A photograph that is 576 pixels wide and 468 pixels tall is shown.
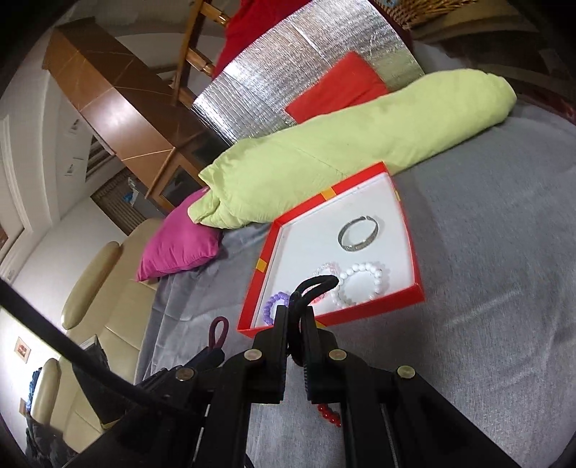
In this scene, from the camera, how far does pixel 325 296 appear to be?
27.6 cm

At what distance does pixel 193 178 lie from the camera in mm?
964

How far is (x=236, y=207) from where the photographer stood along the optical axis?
508 mm

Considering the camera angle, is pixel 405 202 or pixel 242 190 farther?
pixel 242 190

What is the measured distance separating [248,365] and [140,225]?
4.366 feet

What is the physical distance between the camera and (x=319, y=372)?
72 mm

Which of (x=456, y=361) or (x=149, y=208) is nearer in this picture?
(x=456, y=361)

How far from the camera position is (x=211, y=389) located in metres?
0.063

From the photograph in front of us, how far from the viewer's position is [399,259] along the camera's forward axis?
0.230 metres

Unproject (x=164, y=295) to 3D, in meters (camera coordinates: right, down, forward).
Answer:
(-0.480, 0.155, 0.728)

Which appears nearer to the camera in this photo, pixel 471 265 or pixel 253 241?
pixel 471 265

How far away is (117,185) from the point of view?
341.9 centimetres

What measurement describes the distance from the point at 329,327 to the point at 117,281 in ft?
3.151

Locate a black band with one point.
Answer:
(317, 284)

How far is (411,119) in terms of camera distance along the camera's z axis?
0.282 m

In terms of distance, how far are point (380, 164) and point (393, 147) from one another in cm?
4.0

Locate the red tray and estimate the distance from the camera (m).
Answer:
(384, 240), 0.264 m

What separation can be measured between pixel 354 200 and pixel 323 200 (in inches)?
2.96

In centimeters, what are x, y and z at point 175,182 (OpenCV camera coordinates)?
(-61.5, -37.5, 100.6)
